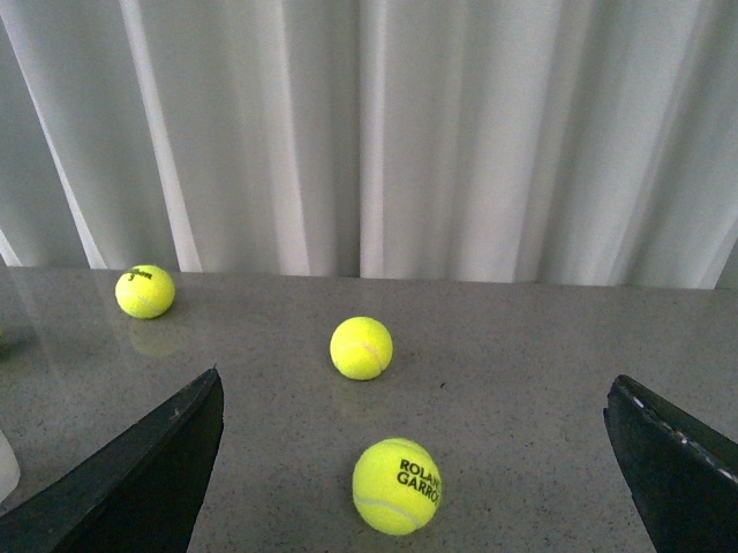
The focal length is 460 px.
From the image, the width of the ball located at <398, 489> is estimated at 0.07 metres.
